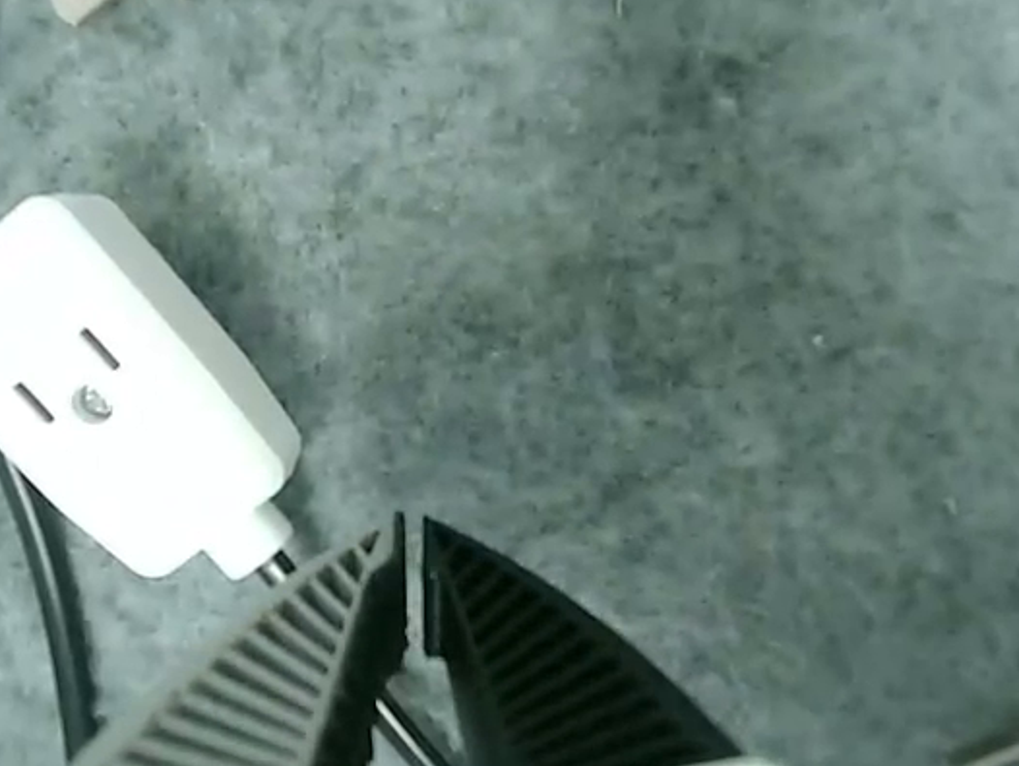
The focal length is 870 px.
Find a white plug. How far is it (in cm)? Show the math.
Location: (62, 334)
Edges: (32, 482), (210, 315)
Apparent size = √((210 − 32)² + (482 − 315)²) = 244 px
Actual size ≈ 3.3 cm
Distance from the camera = focal length × actual size ÷ apparent size = 870 × 3.3 ÷ 244 = 11.8 cm
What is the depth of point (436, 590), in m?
0.112
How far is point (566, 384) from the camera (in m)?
0.134
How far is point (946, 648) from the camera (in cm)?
13.1
